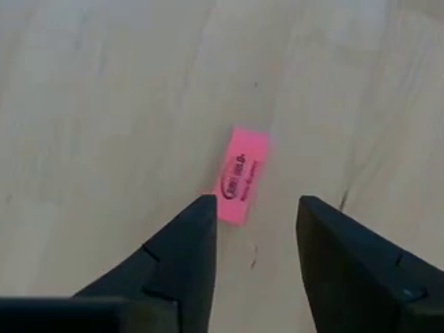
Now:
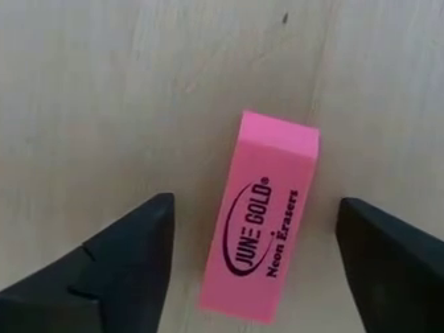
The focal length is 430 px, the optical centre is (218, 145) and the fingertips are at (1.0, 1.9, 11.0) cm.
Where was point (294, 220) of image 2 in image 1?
[254, 174]
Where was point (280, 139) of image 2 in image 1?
[251, 135]
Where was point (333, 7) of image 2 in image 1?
[277, 81]
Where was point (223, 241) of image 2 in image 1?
[221, 182]
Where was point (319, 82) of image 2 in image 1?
[270, 113]
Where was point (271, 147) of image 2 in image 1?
[246, 141]
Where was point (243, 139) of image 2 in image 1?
[234, 138]
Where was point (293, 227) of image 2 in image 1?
[254, 178]
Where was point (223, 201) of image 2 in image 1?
[222, 164]
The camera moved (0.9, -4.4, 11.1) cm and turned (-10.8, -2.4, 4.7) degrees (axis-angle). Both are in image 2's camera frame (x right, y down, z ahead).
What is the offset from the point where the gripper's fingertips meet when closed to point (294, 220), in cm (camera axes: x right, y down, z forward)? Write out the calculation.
Match in image 1: (254, 174)
Lens distortion: small
Corrected for the turn = (254, 174) rotated by (10.8, 2.4, -4.7) degrees = (271, 89)
Disparity in y = 89 - 220 = -131 px
Pixels from centre = 89 - 145 = -56 px
Depth = (focal length * move down - pixels from centre * move ahead) / disparity = (430 * (-4.4) - (-56) * 11.1) / (-131) = (-1892 - (-621.6)) / (-131) = -1270.4 / (-131) = 9.7 cm
Right of the camera = (x - centre x) * depth / focal length = (294 - 218) * 9.7 / 430 = 1.7 cm
Down from the camera = (y - centre y) * depth / focal length = (220 - 145) * 9.7 / 430 = 1.7 cm
Offset = (right, down, depth) - fingertips = (1.7, 1.7, 9.7) - (1.0, 1.9, 11.0) = (0.7, -0.2, -1.3) cm
Would the fingertips close on that exact spot? yes
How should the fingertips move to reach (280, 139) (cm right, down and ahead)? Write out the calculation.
Match in image 1: (251, 135)
Lens distortion: small
Corrected for the turn = (251, 135) rotated by (10.8, 2.4, -4.7) degrees = (266, 49)
Disparity in y = 49 - 139 = -90 px
Pixels from centre = 49 - 145 = -96 px
Depth = (focal length * move down - pixels from centre * move ahead) / disparity = (430 * (-4.4) - (-96) * 11.1) / (-90) = (-1892 - (-1065.6)) / (-90) = -826.4 / (-90) = 9.2 cm
Right of the camera = (x - centre x) * depth / focal length = (280 - 218) * 9.2 / 430 = 1.3 cm
Down from the camera = (y - centre y) * depth / focal length = (139 - 145) * 9.2 / 430 = -0.1 cm
Offset = (right, down, depth) - fingertips = (1.3, -0.1, 9.2) - (1.0, 1.9, 11.0) = (0.3, -2.0, -1.8) cm
Would the fingertips close on that exact spot? no
